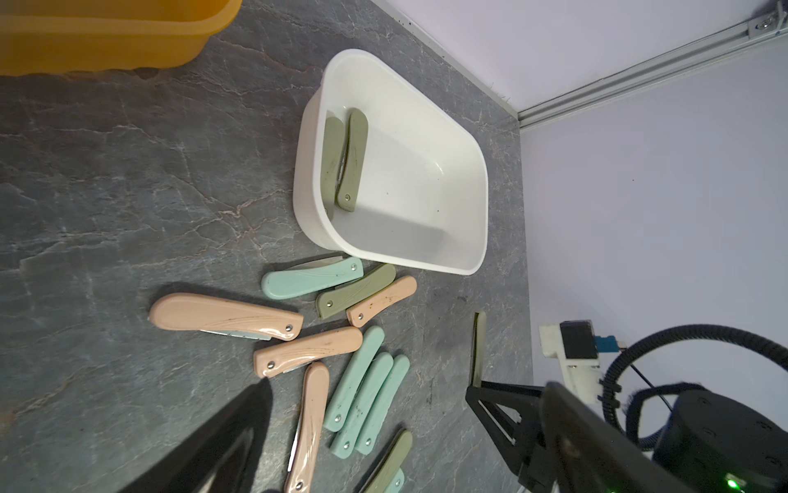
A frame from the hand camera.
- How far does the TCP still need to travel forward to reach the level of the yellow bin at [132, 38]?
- Approx. 10.1 centimetres.
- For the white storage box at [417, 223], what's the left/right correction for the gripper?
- 2.7 centimetres right.
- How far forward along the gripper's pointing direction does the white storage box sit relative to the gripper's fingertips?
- Approx. 27.3 centimetres.
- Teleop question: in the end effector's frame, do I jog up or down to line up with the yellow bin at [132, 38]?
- Up.
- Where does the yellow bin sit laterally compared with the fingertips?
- 13.0 centimetres left.
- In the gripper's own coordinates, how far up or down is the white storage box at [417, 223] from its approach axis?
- 5.4 centimetres down.
